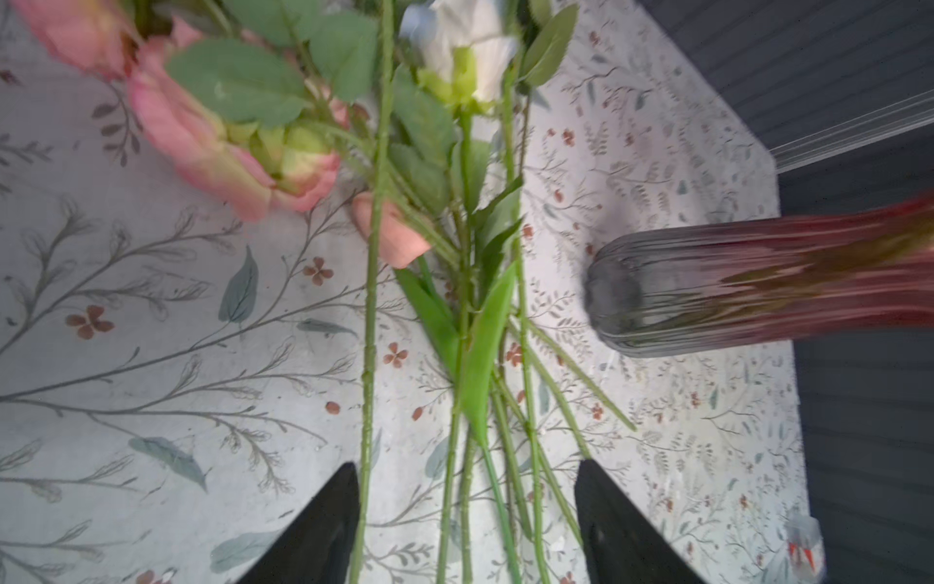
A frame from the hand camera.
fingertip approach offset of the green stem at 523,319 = 11.9 cm
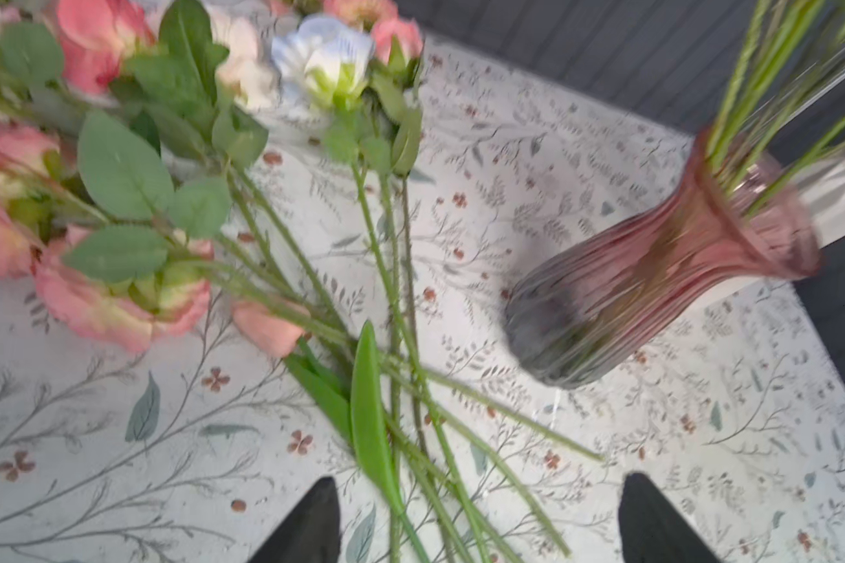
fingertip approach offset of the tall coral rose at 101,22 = 26.8 cm
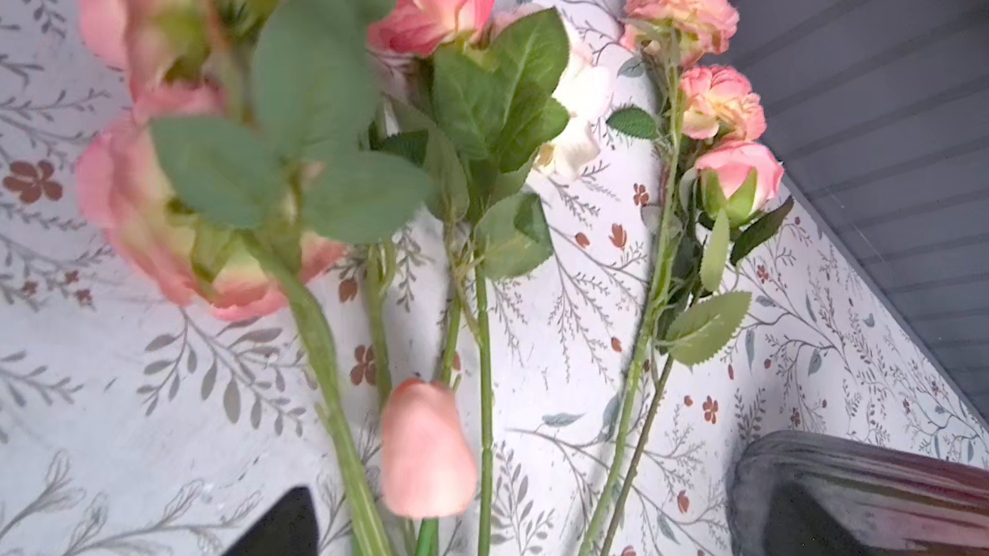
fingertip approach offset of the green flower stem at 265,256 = 7.4 cm
